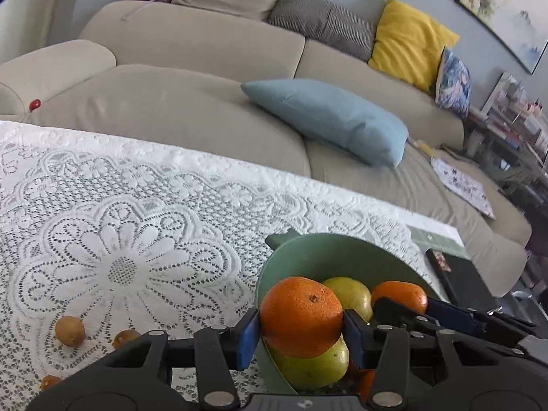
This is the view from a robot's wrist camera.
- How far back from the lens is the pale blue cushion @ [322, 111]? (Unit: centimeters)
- roughly 64.7 centimeters
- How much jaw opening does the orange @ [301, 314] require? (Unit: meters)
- roughly 0.041 meters
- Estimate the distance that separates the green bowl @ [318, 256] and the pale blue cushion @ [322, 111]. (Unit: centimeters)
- roughly 50.9 centimeters
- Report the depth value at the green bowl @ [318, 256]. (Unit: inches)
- roughly 10.7 inches
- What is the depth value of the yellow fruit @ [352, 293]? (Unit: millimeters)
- roughly 255 millimeters
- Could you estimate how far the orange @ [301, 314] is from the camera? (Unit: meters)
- roughly 0.135 meters
